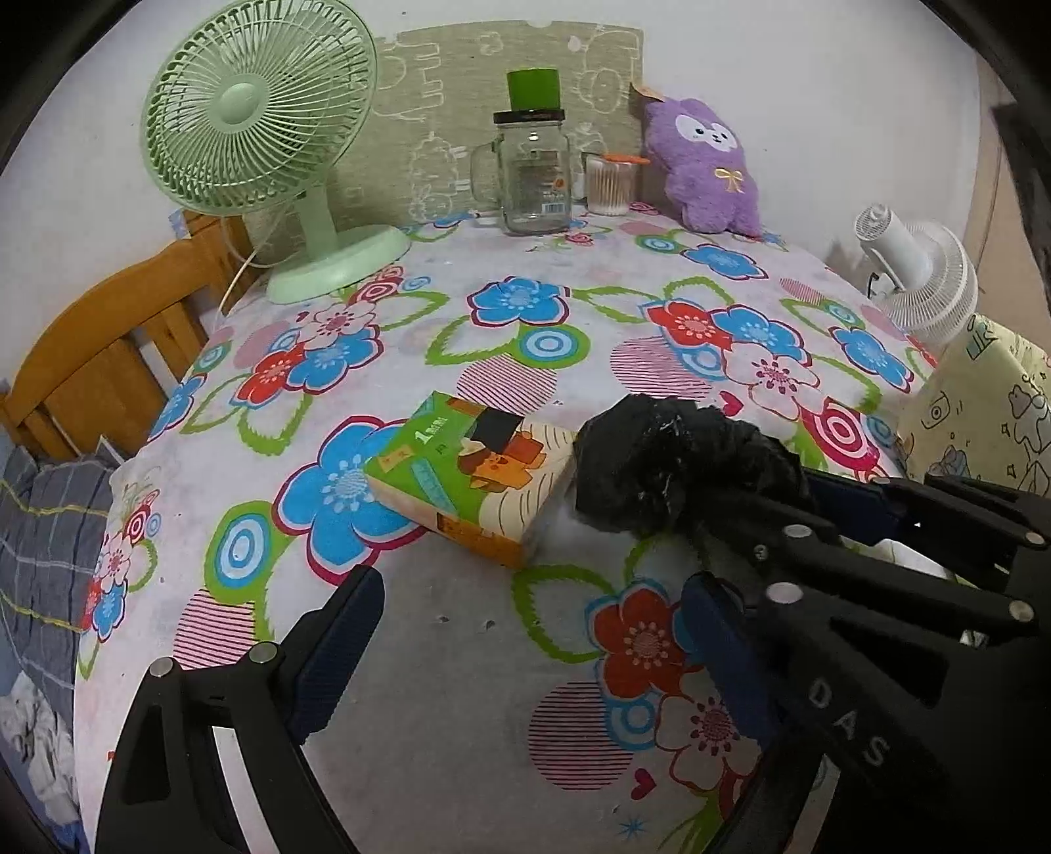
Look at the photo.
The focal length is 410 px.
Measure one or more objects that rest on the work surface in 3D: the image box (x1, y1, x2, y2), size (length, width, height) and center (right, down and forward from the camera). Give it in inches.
green cardboard box: [363, 392, 575, 568]; [2.8, 2.1, 1.0]; [-0.8, 0.8, 6.2] in

